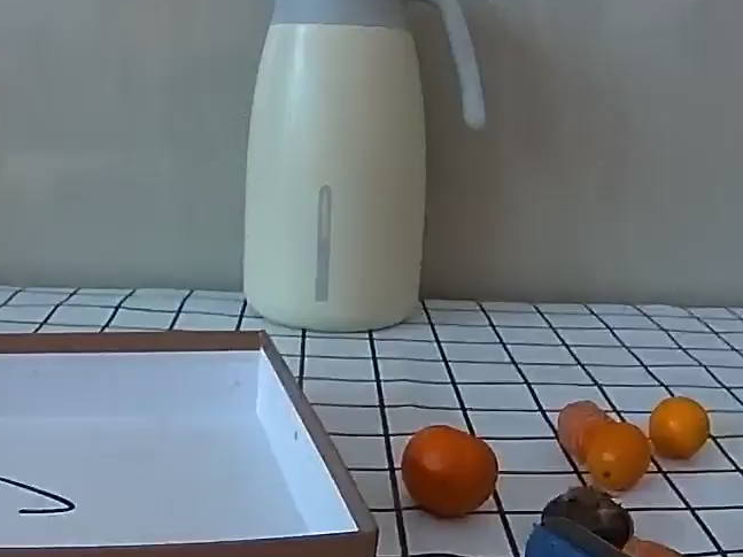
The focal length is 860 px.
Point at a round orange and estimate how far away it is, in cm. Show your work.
Pixel: (448, 470)
Opposite edges: (428, 512), (466, 432)
Size in pixels = sqrt((466 - 428)**2 + (512 - 432)**2) = 89 px
Real size ~ 3.8 cm
Depth = focal length * real size / size in pixels = 860 * 3.8 / 89 = 36.7 cm
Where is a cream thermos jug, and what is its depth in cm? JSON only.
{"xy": [333, 247], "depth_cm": 59.7}
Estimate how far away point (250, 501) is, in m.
0.378
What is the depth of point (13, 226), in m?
0.743
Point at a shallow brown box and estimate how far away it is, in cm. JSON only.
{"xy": [147, 496], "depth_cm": 37.8}
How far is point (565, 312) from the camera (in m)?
0.675
